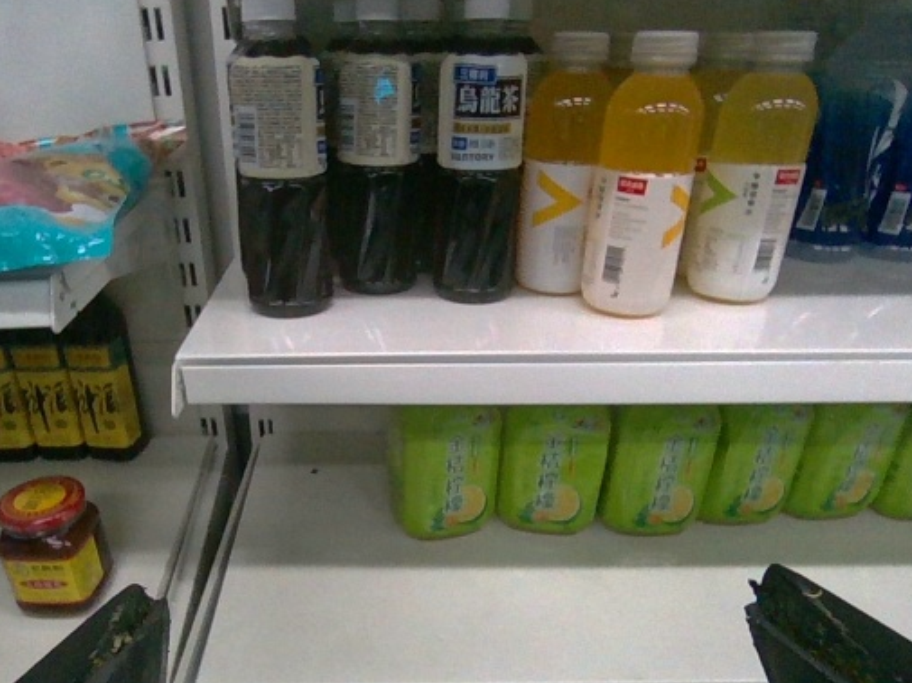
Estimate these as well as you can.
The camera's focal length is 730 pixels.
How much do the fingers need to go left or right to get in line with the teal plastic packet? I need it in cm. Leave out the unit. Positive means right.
-22.1
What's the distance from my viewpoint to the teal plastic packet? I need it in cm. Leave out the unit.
44.3
